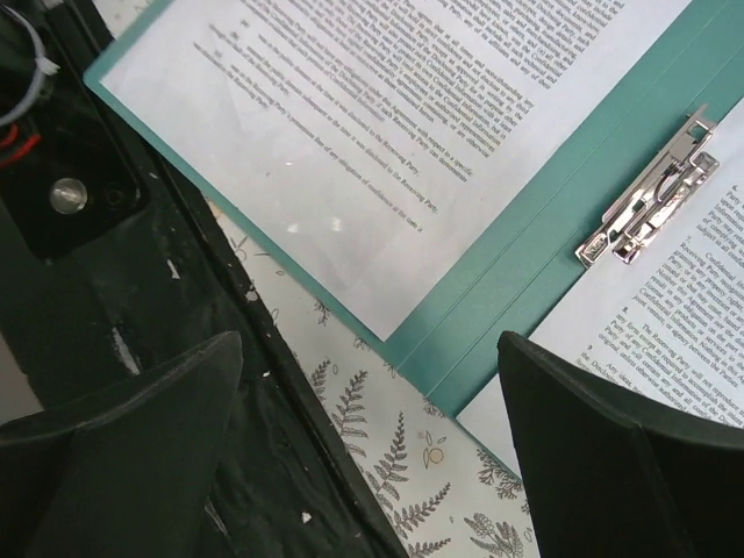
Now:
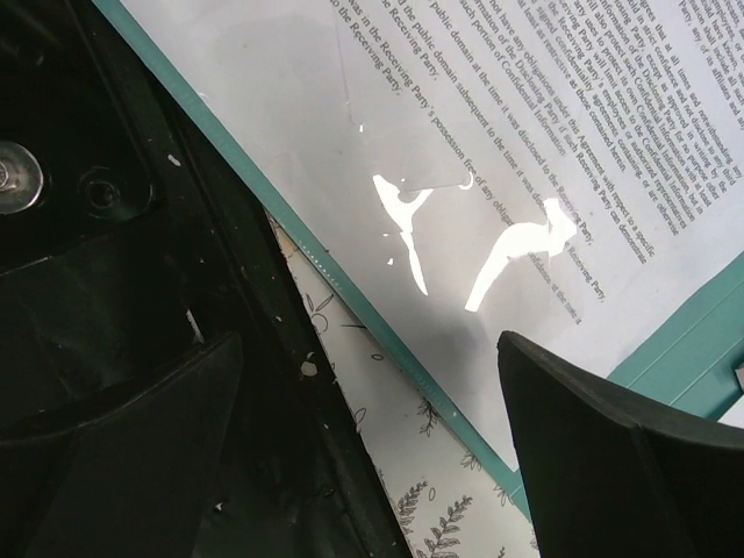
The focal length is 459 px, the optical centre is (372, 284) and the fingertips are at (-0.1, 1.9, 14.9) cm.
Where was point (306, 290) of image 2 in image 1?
[230, 235]
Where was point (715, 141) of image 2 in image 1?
[504, 86]
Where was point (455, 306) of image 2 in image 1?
[324, 230]
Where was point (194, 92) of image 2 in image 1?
[158, 136]
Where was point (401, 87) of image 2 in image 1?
[268, 105]
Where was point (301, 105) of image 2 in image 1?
[213, 128]
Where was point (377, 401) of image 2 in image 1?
[284, 303]
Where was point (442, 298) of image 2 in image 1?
[315, 226]
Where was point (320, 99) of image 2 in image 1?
[222, 123]
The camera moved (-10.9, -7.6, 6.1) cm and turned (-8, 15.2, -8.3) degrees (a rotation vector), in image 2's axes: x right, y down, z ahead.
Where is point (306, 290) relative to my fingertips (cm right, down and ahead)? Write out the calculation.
In image 1: (230, 235)
Lens distortion: small
Corrected for the turn = (230, 235) rotated by (8, -15.2, 8.3) degrees = (90, 124)
Parallax in x = 90 - 306 = -216 px
Pixels from centre = 90 - 372 = -282 px
Depth = (focal length * move right - pixels from centre * move ahead) / parallax = (459 * (-10.9) - (-282) * 6.1) / (-216) = (-5003.1 - (-1720.2)) / (-216) = -3282.9 / (-216) = 15.2 cm
Right of the camera = (x - centre x) * depth / focal length = (306 - 372) * 15.2 / 459 = -2.2 cm
Down from the camera = (y - centre y) * depth / focal length = (290 - 284) * 15.2 / 459 = 0.2 cm
Offset = (right, down, depth) - fingertips = (-2.2, 0.2, 15.2) - (-0.1, 1.9, 14.9) = (-2.1, -1.7, 0.3) cm
If I closed now, would that point be between the fingertips? maybe
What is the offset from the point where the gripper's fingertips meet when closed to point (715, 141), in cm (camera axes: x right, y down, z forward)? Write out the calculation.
In image 1: (504, 86)
Lens distortion: small
Corrected for the turn = (504, 86) rotated by (8, -15.2, 8.3) degrees = (416, 30)
Parallax in x = 416 - 715 = -299 px
Pixels from centre = 416 - 372 = 44 px
Depth = (focal length * move right - pixels from centre * move ahead) / parallax = (459 * (-10.9) - 44 * 6.1) / (-299) = (-5003.1 - 268.4) / (-299) = -5271.5 / (-299) = 17.6 cm
Right of the camera: about 13.4 cm
Down from the camera: about -5.6 cm
Offset = (right, down, depth) - fingertips = (13.4, -5.6, 17.6) - (-0.1, 1.9, 14.9) = (13.5, -7.5, 2.7) cm
If I closed now, would that point be between the fingertips? no
